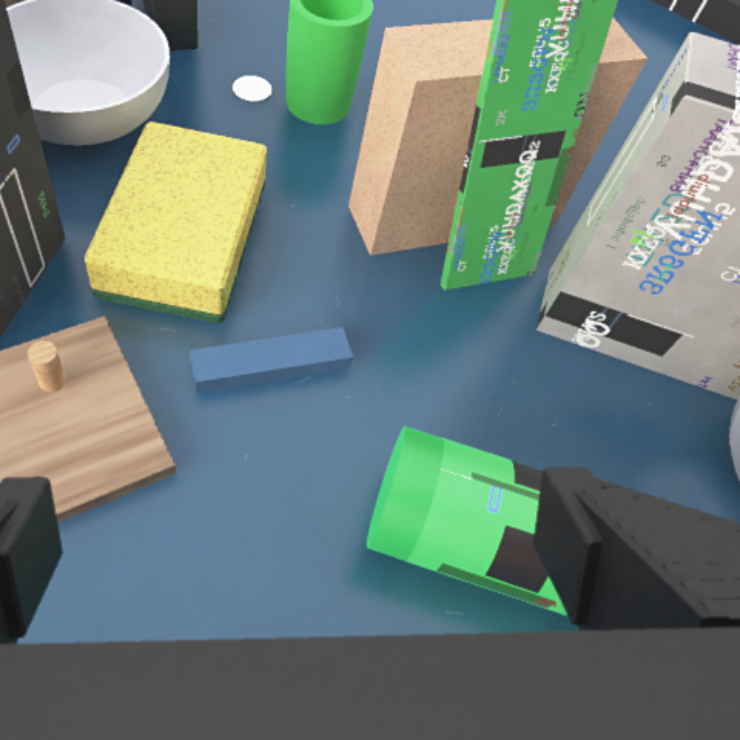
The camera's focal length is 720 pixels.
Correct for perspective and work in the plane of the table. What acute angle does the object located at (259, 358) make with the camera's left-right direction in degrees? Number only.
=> 17
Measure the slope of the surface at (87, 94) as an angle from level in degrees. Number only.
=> 0
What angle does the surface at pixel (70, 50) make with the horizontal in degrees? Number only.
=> 48
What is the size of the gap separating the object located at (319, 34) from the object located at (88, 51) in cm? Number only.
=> 6
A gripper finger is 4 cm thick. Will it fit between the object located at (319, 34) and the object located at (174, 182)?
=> yes
